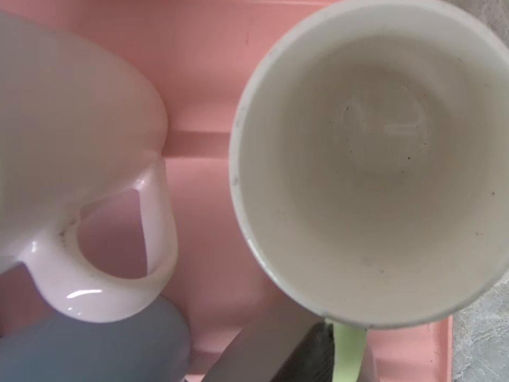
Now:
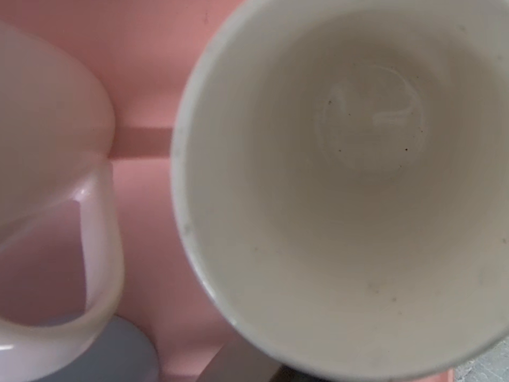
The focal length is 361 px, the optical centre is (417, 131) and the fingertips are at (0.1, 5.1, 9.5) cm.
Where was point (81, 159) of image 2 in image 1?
[142, 154]
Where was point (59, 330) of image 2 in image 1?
[134, 283]
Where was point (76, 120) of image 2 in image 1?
[139, 121]
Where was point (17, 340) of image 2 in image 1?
[106, 286]
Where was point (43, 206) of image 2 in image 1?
[115, 191]
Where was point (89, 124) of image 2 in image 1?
[148, 126]
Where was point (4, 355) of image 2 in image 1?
[96, 297]
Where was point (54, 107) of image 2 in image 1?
[127, 110]
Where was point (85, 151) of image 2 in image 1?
[145, 148]
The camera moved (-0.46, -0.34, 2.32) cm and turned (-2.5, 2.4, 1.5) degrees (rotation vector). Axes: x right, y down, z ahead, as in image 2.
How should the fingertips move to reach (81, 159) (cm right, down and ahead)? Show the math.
Match in image 1: (142, 154)
Lens distortion: small
Without the rotation = (142, 154) rotated by (2.5, -2.4, -1.5) degrees = (119, 146)
Disparity in x = 119 - 81 = 38 px
Pixels from centre = 119 - 417 = -298 px
Depth = (focal length · move right - pixels from centre · move ahead) / disparity = (361 · (-0.46) - (-298) · 2.32) / 38 = (-166.06 - (-691.36)) / 38 = 525.3 / 38 = 13.8 cm
Right of the camera ≈ -12.9 cm
Down from the camera ≈ 0.9 cm
Offset = (right, down, depth) - fingertips = (-12.9, 0.9, 13.8) - (0.1, 5.1, 9.5) = (-13.0, -4.2, 4.3) cm
Is that point where the fingertips would close? no
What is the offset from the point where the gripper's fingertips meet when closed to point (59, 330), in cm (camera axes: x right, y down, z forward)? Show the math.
Match in image 1: (134, 283)
Lens distortion: small
Without the rotation = (134, 283) rotated by (2.5, -2.4, -1.5) degrees = (118, 277)
Disparity in x = 118 - 59 = 59 px
Pixels from centre = 118 - 417 = -299 px
Depth = (focal length · move right - pixels from centre · move ahead) / disparity = (361 · (-0.46) - (-299) · 2.32) / 59 = (-166.06 - (-693.68)) / 59 = 527.62 / 59 = 8.9 cm
Right of the camera ≈ -8.9 cm
Down from the camera ≈ 4.6 cm
Offset = (right, down, depth) - fingertips = (-8.9, 4.6, 8.9) - (0.1, 5.1, 9.5) = (-9.0, -0.5, -0.6) cm
Is that point where the fingertips would close? no
